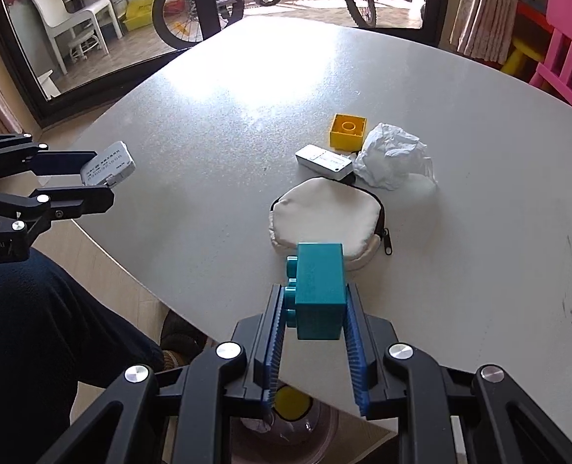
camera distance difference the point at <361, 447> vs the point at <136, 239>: 23 centimetres
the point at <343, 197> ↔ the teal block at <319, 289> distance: 14 centimetres
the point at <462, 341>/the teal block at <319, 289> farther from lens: The point at <462, 341>
